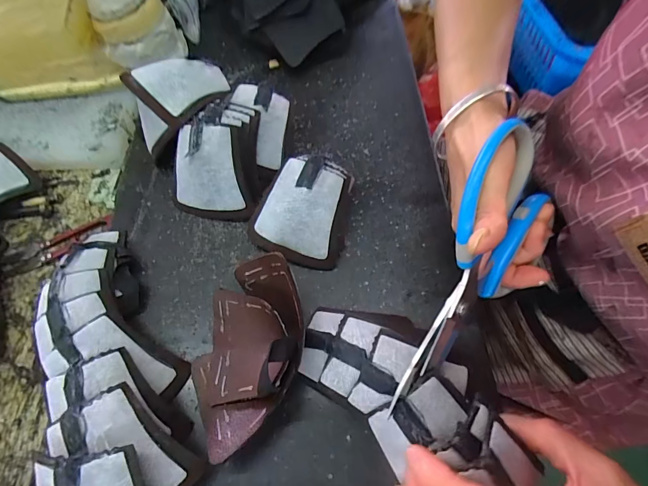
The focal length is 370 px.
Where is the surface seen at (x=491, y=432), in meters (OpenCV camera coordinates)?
(0.082, 0.093, 0.181)

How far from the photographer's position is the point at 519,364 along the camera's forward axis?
377mm

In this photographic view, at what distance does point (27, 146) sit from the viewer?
0.383 meters

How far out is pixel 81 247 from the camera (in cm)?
29.6

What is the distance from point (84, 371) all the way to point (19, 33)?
342 mm

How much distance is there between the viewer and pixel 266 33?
41.4 centimetres

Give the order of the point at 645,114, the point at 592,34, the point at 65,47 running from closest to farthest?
the point at 645,114
the point at 65,47
the point at 592,34

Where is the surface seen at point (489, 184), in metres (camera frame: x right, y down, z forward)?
(0.094, -0.033, 0.210)

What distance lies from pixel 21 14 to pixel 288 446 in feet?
1.450

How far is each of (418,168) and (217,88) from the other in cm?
19.4

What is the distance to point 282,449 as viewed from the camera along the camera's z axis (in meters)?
0.240

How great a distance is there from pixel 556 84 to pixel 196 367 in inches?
31.22

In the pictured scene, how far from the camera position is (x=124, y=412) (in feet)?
0.695

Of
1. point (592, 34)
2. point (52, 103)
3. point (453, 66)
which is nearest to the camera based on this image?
point (453, 66)

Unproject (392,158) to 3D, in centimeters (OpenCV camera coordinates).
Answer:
(6.5, -8.0, 35.4)

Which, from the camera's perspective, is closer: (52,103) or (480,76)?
(480,76)

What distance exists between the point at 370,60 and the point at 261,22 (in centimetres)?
13.0

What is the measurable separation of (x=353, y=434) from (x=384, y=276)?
117 millimetres

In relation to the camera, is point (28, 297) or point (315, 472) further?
point (28, 297)

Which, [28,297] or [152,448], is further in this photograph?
[28,297]

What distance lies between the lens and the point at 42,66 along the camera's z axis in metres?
0.383

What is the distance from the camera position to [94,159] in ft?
1.249

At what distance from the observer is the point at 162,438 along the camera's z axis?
0.216 metres
